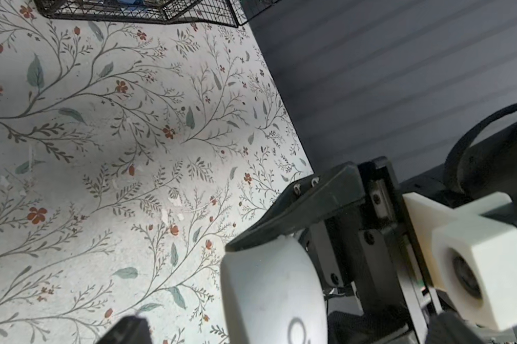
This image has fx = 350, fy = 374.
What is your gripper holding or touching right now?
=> My gripper is at a smooth, rounded white object with a grey mark on it.
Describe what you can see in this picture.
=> A black gripper is at a rounded white object over a pale surface with a floral pattern, with part of a black wire basket at the top and a grey ridged surface on the right.
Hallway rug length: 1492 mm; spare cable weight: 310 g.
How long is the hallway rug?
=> The hallway rug is 1492 mm long.
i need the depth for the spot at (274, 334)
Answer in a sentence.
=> The spot at (274, 334) appears at a camera distance of 12 centimeters.
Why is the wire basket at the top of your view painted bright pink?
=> It isn't pink; it's black.
